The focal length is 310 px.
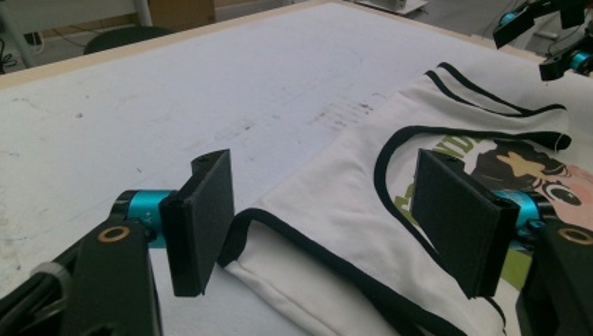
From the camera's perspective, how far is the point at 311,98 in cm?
32.4

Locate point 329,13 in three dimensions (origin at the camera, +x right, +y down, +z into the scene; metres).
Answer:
(0.061, -0.285, 0.562)

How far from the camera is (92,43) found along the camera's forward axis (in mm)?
925

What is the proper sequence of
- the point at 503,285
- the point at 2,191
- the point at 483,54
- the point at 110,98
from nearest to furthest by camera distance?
the point at 503,285 < the point at 2,191 < the point at 110,98 < the point at 483,54

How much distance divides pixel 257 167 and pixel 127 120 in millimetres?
130

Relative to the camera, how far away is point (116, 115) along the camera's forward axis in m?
0.275

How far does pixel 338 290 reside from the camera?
170 millimetres

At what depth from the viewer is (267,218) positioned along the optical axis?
189mm

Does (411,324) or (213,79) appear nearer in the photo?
(411,324)

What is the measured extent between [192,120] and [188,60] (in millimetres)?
134

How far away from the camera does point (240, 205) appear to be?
209mm

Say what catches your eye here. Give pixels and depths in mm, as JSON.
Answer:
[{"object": "shirt", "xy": [350, 204], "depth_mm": 217}, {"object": "shoulder strap", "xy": [266, 232], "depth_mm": 194}]

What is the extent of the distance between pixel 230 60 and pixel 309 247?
0.282 meters

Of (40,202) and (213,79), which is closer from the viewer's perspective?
(40,202)

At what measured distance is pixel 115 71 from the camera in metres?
0.336

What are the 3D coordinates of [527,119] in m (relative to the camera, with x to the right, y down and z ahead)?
(0.240, -0.051, 0.316)

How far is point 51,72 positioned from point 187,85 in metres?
0.146

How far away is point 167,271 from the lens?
17.0 centimetres
